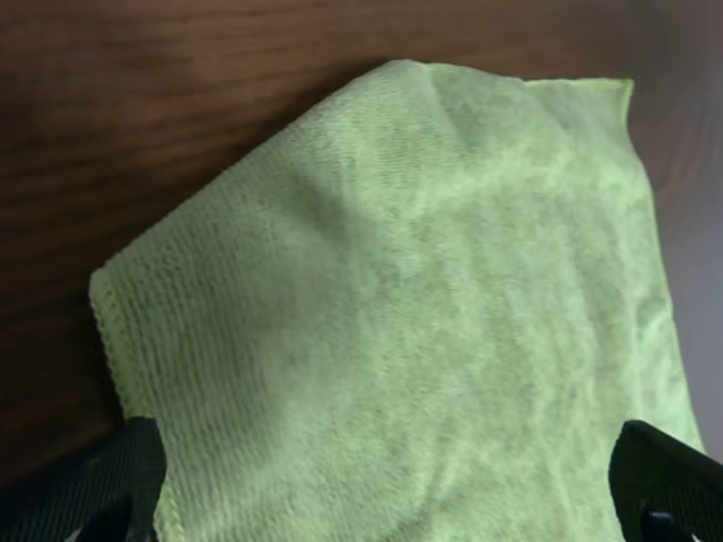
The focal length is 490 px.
Q: Can you tell how far point 29,459 is from the camera?
A: around 103 mm
Q: Point 213,208 vs point 383,152, which is nearer the lens?
A: point 213,208
Q: quick q: point 502,258 farther from cam than point 354,205? (Y/N)
A: Y
Q: What distance is point 660,26 from the camera at?
A: around 388 mm
